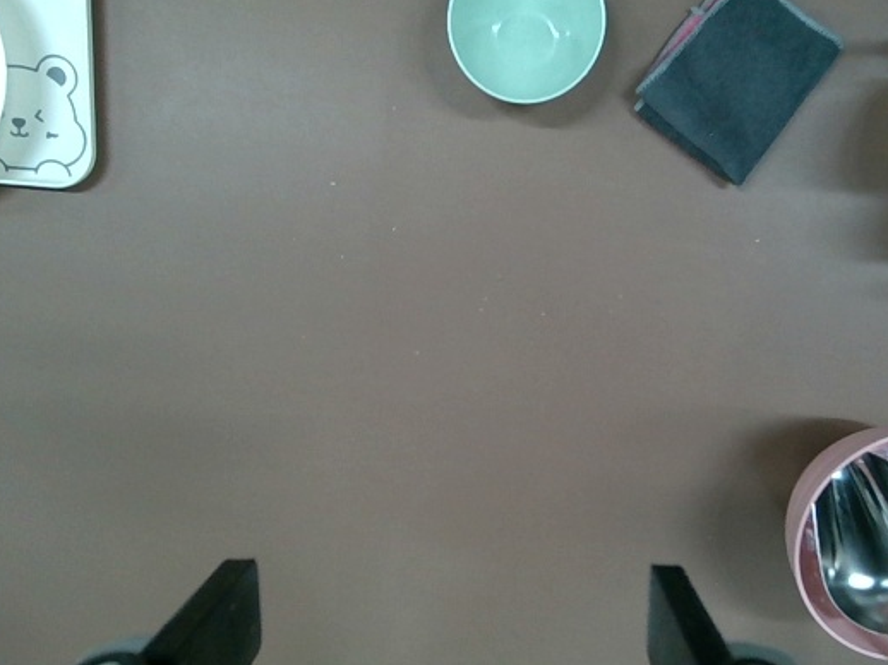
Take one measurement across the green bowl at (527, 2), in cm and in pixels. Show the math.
Actual span ≈ 12.2 cm
Edge pixels: (448, 20), (606, 20)
Apparent span = 606 − 448 = 158 px
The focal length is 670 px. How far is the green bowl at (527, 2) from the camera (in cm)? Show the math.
Depth = focal length × actual span / apparent span = 670 × 12.2 / 158 = 51.7 cm
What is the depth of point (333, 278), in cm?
59.1
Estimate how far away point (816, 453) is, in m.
0.604
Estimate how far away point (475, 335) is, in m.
0.596
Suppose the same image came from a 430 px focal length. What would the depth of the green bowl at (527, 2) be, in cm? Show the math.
Depth = focal length × actual span / apparent span = 430 × 12.2 / 158 = 33.2 cm
